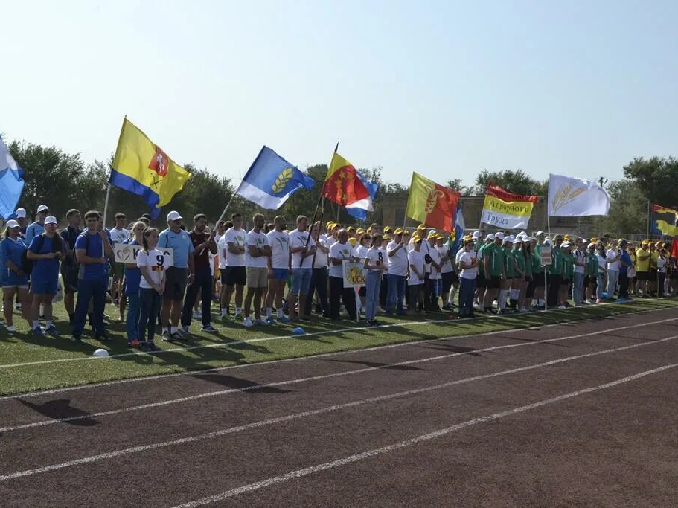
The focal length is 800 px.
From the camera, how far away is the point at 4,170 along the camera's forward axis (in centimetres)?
1226

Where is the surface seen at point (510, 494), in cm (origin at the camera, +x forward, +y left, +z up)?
(609, -131, -183)

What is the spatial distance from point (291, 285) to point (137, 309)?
5297 mm

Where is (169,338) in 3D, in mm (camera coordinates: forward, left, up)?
(13307, 2849, -1412)

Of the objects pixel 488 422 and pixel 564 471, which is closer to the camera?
pixel 564 471

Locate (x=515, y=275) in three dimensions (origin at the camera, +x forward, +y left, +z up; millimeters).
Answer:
(21454, -4732, -579)

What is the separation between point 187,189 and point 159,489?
204ft

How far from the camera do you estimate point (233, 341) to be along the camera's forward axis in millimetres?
13569

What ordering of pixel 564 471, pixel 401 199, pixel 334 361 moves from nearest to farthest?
pixel 564 471
pixel 334 361
pixel 401 199

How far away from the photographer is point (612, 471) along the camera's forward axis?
22.3 ft

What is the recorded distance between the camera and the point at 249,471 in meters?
6.46

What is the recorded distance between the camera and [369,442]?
294 inches

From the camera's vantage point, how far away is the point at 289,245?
16.4 m

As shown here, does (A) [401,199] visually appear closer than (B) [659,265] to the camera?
No

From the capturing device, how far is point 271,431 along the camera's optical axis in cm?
777

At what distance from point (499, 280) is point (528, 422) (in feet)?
42.8

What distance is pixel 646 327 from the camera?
62.9ft

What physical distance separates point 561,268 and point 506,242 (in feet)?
9.60

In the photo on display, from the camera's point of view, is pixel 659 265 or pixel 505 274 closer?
pixel 505 274

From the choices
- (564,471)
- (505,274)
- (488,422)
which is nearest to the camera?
(564,471)

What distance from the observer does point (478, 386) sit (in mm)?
10522

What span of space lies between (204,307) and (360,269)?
14.2 ft

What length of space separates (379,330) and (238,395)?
7.02 m
